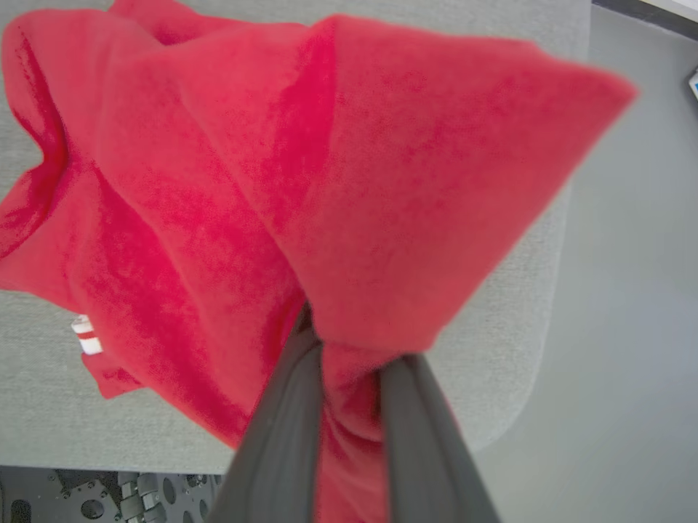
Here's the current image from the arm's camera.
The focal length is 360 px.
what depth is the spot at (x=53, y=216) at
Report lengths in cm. 13.6 cm
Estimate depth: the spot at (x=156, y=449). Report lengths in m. 0.196 m
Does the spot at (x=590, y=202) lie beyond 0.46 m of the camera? yep
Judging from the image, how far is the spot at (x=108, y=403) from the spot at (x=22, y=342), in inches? 2.1 in
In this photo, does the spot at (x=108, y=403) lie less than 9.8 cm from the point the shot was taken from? nope
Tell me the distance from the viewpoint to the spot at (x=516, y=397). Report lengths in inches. 9.7 in
